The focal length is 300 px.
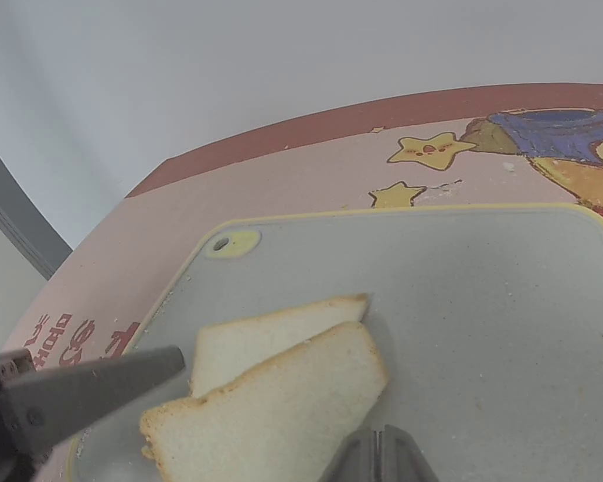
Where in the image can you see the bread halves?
(278, 415)

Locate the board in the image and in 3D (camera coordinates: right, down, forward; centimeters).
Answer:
[522,355], at (7.0, 3.7, 7.7)

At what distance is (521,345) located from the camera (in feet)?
0.260

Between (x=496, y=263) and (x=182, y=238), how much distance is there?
238mm

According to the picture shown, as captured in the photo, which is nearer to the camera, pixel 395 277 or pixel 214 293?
pixel 395 277

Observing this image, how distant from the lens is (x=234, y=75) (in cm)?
40.7

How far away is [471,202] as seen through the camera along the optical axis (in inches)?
5.77

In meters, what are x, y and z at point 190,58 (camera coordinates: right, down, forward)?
(-0.169, -0.260, 0.415)

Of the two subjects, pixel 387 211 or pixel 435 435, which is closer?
pixel 435 435

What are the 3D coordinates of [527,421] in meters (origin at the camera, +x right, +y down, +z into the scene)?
(0.062, 0.052, 0.062)

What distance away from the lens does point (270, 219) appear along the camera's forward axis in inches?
8.26

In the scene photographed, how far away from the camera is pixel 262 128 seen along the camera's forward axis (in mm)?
436

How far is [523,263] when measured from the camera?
0.336ft

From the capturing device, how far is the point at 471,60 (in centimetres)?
27.4

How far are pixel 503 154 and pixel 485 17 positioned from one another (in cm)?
19.4

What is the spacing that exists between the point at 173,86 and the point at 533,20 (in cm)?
48.5

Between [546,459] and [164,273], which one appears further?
[164,273]

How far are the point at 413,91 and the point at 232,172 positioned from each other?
0.223 meters

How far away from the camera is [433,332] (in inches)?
3.91
